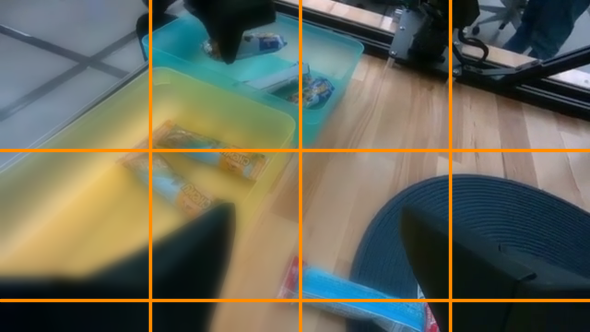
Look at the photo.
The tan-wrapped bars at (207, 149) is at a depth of 33.3 cm.
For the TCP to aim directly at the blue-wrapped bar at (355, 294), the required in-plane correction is 3.9 cm right and 13.2 cm down.
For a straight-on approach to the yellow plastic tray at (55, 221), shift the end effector 24.3 cm left and 9.0 cm down.
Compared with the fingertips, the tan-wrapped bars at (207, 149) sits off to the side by 11.1 cm left.
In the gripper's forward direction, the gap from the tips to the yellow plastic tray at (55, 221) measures 15.2 cm.
